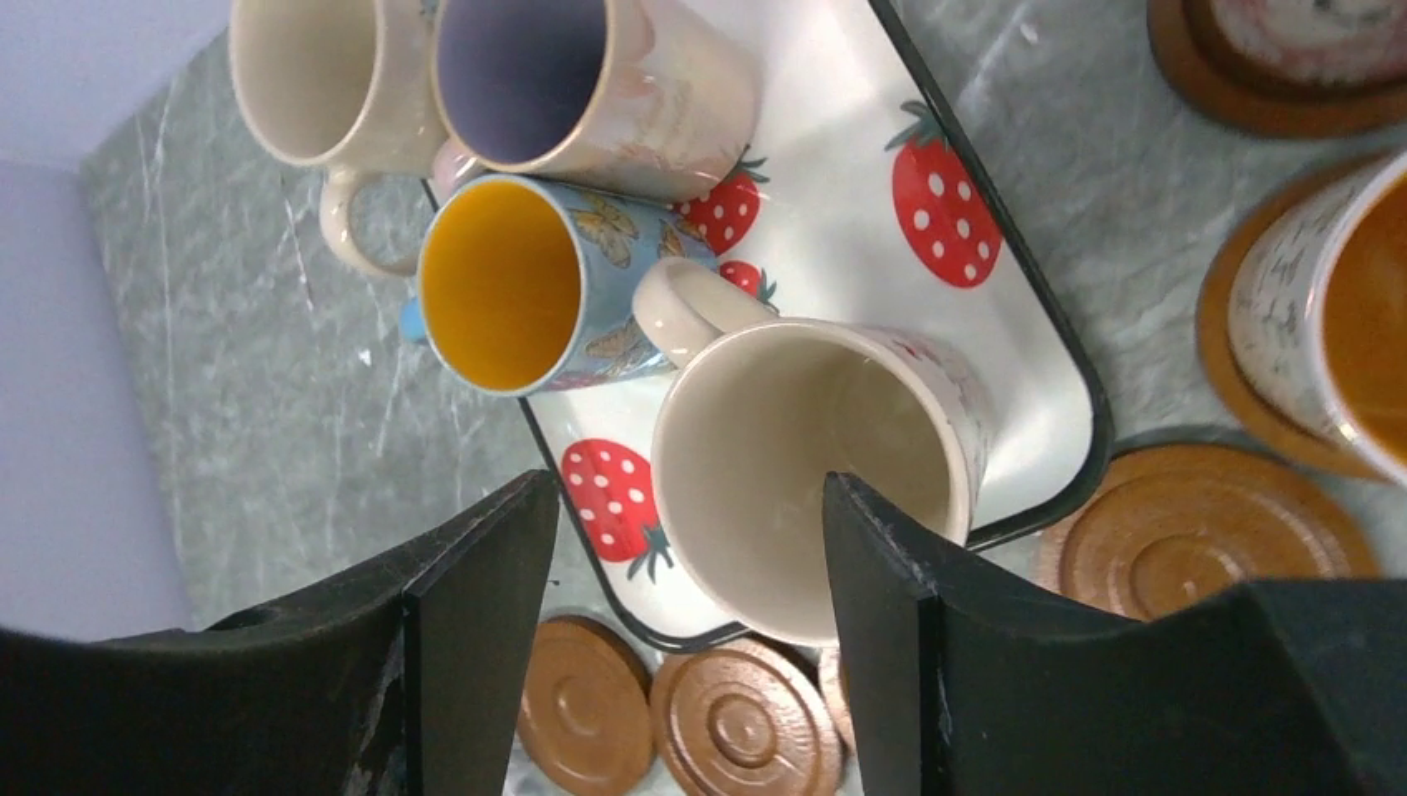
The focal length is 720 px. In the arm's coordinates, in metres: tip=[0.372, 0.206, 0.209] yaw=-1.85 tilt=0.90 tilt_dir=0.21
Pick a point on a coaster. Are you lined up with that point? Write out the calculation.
Coaster: pixel (1220, 315)
Spot straight below the gripper: (931, 399)
Error right in the picture ≈ 0.103 m
Error up in the picture ≈ 0.036 m
Picture right, in the arm's axes = (cos(yaw), sin(yaw)) = (cos(-1.85), sin(-1.85)) = (-0.276, -0.961)
Picture up, in the arm's axes = (-sin(yaw), cos(yaw)) = (0.961, -0.276)
Move = error right × picture right + error up × picture up = 0.103 × (-0.276, -0.961) + 0.036 × (0.961, -0.276) = (0.006, -0.109) m
Target = tip + move = (0.372, 0.206) + (0.006, -0.109) = (0.378, 0.097) m
Length of the move = √(0.006² + (-0.109)²) = 0.109 m
Lined up (within 0.02 m)? 0.109 ≥ 0.02, so no
